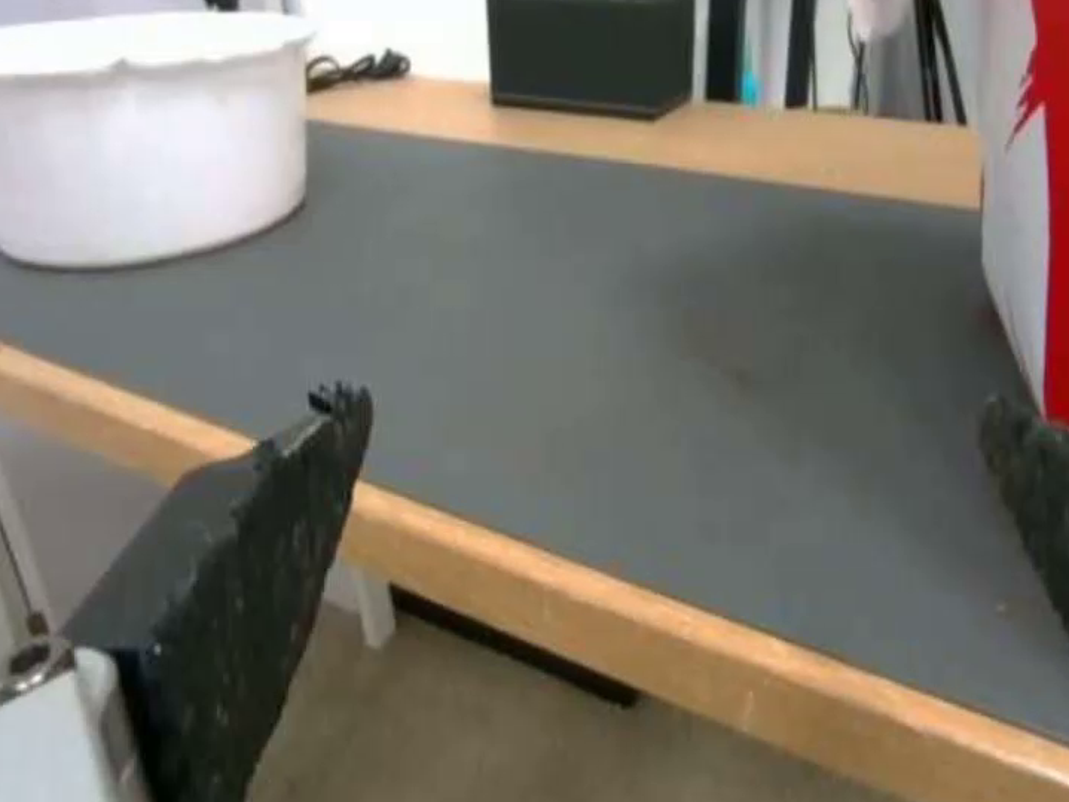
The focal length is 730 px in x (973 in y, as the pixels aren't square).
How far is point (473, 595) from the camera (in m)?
0.271
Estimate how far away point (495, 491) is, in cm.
28.3
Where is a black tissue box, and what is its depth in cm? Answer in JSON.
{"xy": [607, 51], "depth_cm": 75.4}
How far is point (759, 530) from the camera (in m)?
0.266
